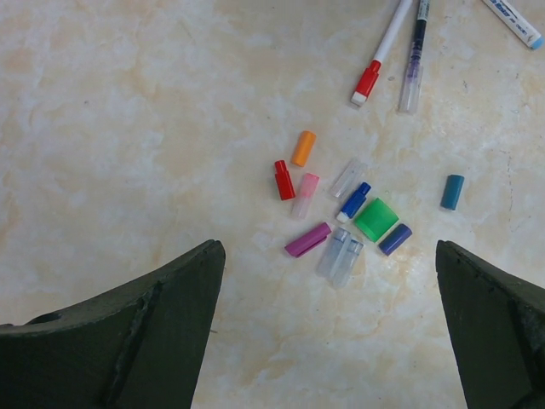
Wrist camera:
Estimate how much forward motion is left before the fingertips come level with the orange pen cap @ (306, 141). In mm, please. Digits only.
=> 165
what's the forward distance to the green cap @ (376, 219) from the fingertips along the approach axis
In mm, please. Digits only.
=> 111
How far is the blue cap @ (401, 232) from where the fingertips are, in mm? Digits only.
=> 182
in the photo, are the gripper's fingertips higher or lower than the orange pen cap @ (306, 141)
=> lower
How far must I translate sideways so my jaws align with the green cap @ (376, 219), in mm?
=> 41 to the right
